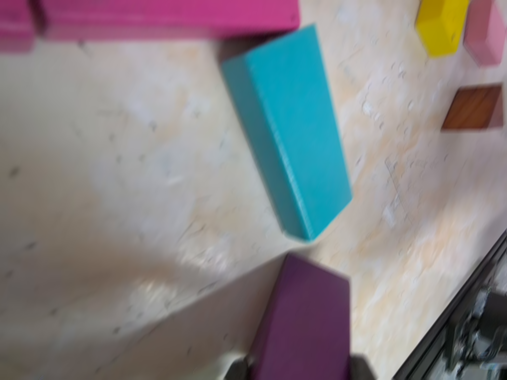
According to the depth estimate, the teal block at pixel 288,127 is 3in from the camera.
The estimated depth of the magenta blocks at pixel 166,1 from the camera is 2in.
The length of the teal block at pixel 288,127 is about 2in.
